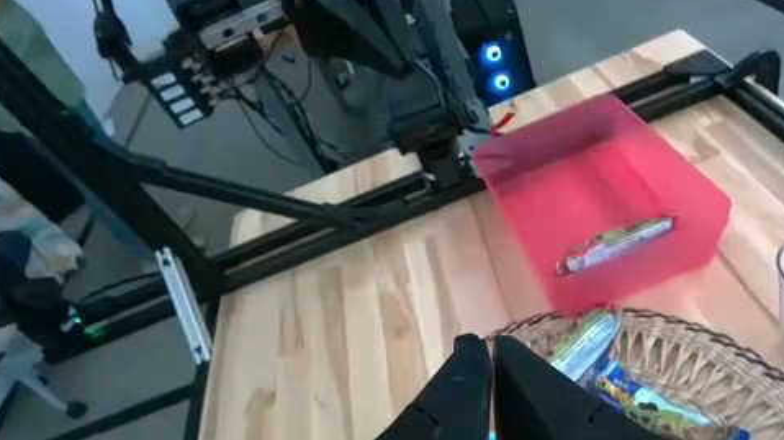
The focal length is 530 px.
- distance between the pink bin located at (585,175) and the wicker tray located at (707,373): 302 mm
- the pink bin located at (585,175) width across: 202 mm
- closer to viewer the pink bin located at (585,175) vs the wicker tray located at (707,373): The wicker tray
